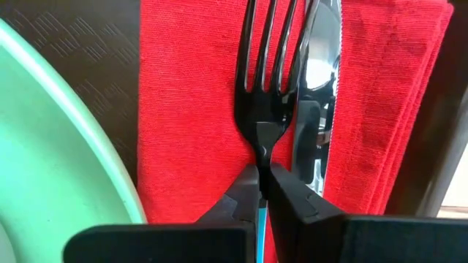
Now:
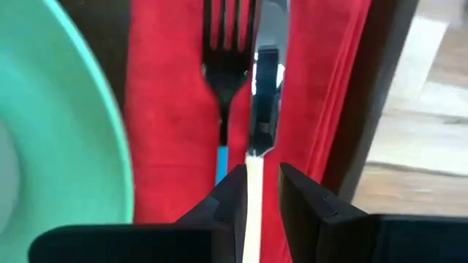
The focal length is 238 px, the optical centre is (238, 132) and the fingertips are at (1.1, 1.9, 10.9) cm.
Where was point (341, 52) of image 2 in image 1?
[412, 89]
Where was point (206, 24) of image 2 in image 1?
[241, 62]
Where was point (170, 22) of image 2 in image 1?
[191, 62]
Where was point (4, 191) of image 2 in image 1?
out of view
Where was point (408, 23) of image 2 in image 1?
out of view
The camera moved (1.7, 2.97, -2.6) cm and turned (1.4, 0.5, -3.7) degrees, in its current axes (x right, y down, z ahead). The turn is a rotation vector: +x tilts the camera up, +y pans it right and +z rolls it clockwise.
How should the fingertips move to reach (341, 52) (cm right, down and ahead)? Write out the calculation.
In image 1: (412, 89)
Lens distortion: small
Without the rotation = (412, 89) rotated by (-1.4, -0.5, 3.7) degrees = (410, 106)
Parallax in x = 410 - 341 = 69 px
Pixels from centre = 410 - 238 = 172 px
Depth = (focal length × move right - pixels from centre × move ahead) / parallax = (238 × 1.7 - 172 × (-2.6)) / 69 = (404.6 - (-447.2)) / 69 = 851.8 / 69 = 12.3 cm
Right of the camera = (x - centre x) × depth / focal length = (341 - 238) × 12.3 / 238 = 5.3 cm
Down from the camera = (y - centre y) × depth / focal length = (52 - 132) × 12.3 / 238 = -4.1 cm
Offset = (right, down, depth) - fingertips = (5.3, -4.1, 12.3) - (1.1, 1.9, 10.9) = (4.2, -6.0, 1.4) cm
Between the fingers? no
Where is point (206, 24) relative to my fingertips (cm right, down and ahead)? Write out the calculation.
In image 1: (241, 62)
Lens distortion: small
Without the rotation = (241, 62) rotated by (-1.4, -0.5, 3.7) degrees = (243, 69)
Parallax in y = 69 - 24 = 45 px
Pixels from centre = 69 - 132 = -63 px
Depth = (focal length × move down - pixels from centre × move ahead) / parallax = (238 × 2.97 - (-63) × (-2.6)) / 45 = (706.86 - 163.8) / 45 = 543.06 / 45 = 12.1 cm
Right of the camera = (x - centre x) × depth / focal length = (206 - 238) × 12.1 / 238 = -1.6 cm
Down from the camera = (y - centre y) × depth / focal length = (24 - 132) × 12.1 / 238 = -5.5 cm
Offset = (right, down, depth) - fingertips = (-1.6, -5.5, 12.1) - (1.1, 1.9, 10.9) = (-2.7, -7.4, 1.2) cm
Between the fingers? no
